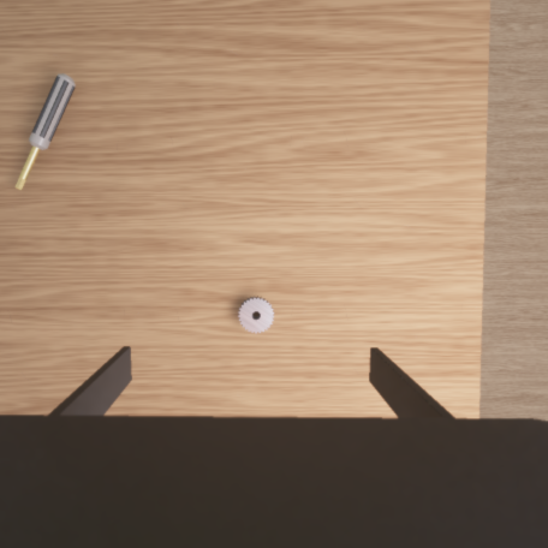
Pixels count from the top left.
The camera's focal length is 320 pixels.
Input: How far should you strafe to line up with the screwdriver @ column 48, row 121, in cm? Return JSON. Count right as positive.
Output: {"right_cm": -17.6}
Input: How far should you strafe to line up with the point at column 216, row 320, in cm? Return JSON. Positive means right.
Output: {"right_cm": -3.1}
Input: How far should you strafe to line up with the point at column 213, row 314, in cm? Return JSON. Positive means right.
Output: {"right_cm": -3.5}
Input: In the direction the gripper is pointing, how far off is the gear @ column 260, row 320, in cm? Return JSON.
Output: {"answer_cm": 15.4}
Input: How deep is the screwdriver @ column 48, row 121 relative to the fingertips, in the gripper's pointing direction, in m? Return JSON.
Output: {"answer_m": 0.160}
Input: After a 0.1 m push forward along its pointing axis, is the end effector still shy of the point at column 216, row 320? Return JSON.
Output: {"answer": true}
